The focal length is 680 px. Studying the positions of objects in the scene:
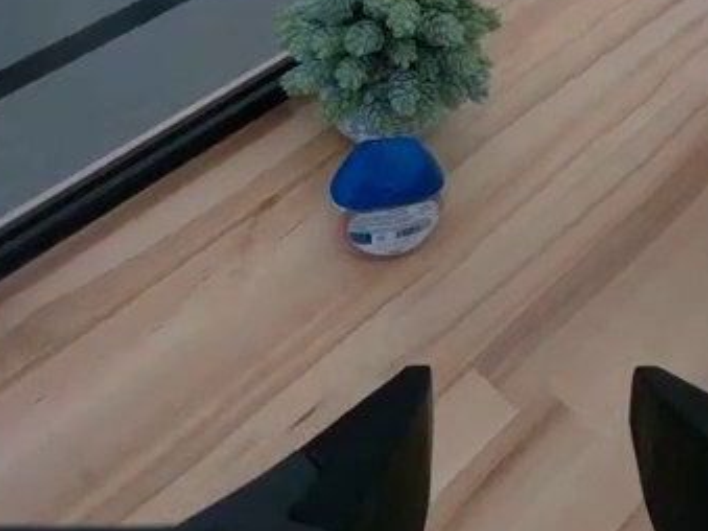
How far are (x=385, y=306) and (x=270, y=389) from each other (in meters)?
0.092

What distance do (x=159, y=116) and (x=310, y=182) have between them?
3.987ft

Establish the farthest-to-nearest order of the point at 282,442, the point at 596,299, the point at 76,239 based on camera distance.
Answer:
the point at 76,239, the point at 596,299, the point at 282,442

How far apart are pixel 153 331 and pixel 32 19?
159.5cm

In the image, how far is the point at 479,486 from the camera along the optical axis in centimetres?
40.8

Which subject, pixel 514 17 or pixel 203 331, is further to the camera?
pixel 514 17

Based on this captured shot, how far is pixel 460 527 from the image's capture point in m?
0.397

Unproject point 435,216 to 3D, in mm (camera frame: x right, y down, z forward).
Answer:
(55, -33, 451)

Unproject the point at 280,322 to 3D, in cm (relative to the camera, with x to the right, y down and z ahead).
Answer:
(-4.6, 3.8, 46.3)

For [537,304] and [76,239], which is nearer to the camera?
[537,304]

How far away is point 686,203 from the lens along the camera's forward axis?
49.4cm

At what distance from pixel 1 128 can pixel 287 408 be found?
56.69 inches

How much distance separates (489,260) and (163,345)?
8.82 inches

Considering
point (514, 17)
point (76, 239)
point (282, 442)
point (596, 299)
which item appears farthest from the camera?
point (514, 17)

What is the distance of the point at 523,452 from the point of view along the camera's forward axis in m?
0.415

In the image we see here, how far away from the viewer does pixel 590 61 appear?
0.561 metres

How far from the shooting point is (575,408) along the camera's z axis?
42.6cm

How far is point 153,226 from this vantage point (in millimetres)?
499

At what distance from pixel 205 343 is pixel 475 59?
25.6 centimetres

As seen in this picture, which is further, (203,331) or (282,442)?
(203,331)

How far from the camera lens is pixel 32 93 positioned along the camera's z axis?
167.6 centimetres

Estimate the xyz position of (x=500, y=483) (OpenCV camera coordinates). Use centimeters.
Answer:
(9.0, 13.6, 40.7)

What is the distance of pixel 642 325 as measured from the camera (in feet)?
1.478
